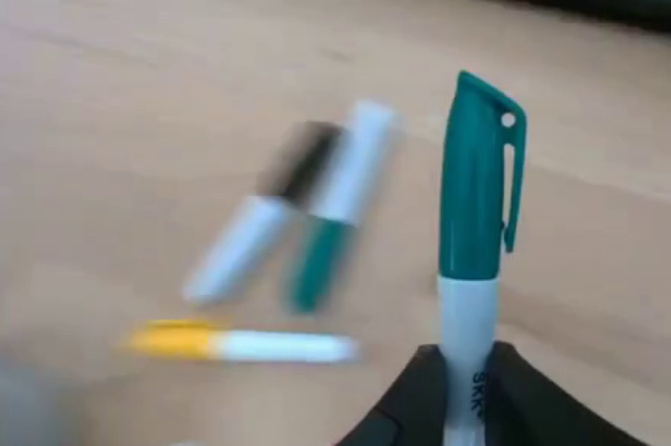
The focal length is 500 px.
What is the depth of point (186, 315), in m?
0.215
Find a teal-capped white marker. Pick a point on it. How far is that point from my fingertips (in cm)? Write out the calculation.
Where the fingertips would meet: pixel (455, 365), depth ≈ 10.9 cm
Teal-capped white marker: pixel (351, 176), depth ≈ 20.8 cm
Ahead = object depth - fingertip depth = 20.8 - 10.9 = 9.9 cm
Right of the fingertips ≈ -3.4 cm
Down from the fingertips ≈ -6.2 cm
Total distance = √(ahead² + right² + down²) = √(9.9² + (-3.4)² + (-6.2)²) = 12.2 cm
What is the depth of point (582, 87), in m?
0.199
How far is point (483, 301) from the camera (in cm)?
9.7
